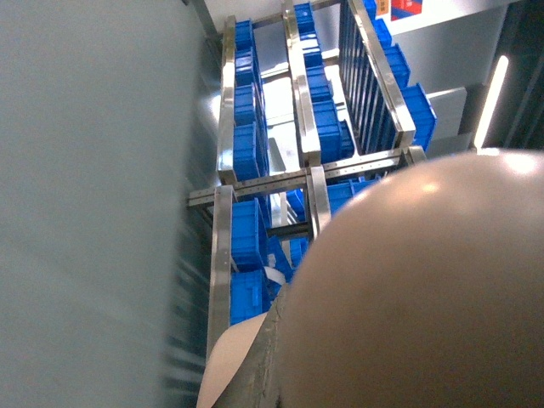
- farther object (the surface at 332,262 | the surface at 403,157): The surface at 403,157.
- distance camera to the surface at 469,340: 2 inches.
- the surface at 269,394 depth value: 3 inches.
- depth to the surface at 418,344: 2 inches.
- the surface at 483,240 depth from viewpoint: 2 inches.
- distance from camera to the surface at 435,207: 2 inches.
